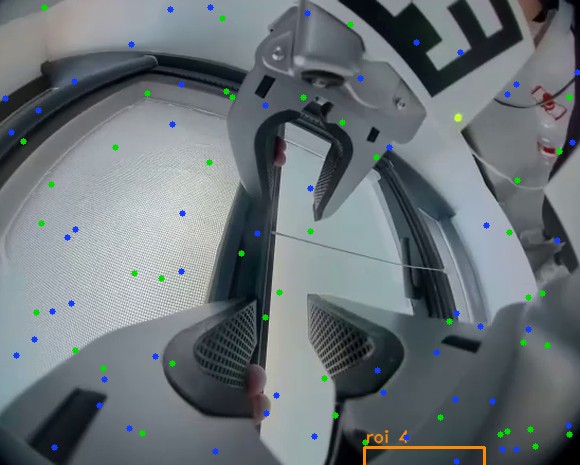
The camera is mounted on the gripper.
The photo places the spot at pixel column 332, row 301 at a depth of 4.2 inches.
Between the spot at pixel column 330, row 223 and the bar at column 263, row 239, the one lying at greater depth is the spot at pixel column 330, row 223.
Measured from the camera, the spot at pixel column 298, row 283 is 8.0 inches away.
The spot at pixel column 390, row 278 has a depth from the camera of 11.4 inches.
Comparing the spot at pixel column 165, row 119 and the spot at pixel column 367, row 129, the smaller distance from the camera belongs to the spot at pixel column 367, row 129.
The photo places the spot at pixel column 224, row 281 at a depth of 4.4 inches.
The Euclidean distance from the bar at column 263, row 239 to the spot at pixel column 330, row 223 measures 7.4 inches.
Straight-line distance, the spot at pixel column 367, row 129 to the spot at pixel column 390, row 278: 11.9 inches.
